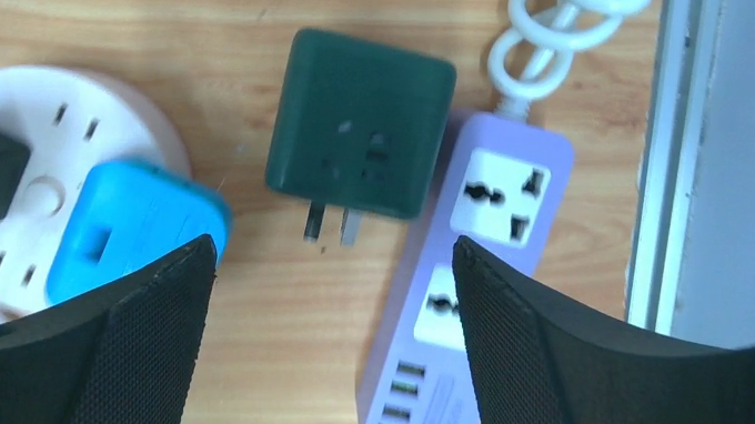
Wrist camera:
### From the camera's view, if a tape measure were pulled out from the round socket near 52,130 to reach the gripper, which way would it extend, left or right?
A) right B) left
A

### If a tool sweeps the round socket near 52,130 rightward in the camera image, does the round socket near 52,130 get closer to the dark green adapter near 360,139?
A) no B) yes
B

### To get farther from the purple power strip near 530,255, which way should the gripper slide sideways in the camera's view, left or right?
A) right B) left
B

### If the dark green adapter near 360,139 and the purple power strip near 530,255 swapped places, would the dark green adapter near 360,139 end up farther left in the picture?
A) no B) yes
A

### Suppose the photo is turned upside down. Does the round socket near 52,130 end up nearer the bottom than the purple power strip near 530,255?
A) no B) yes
B

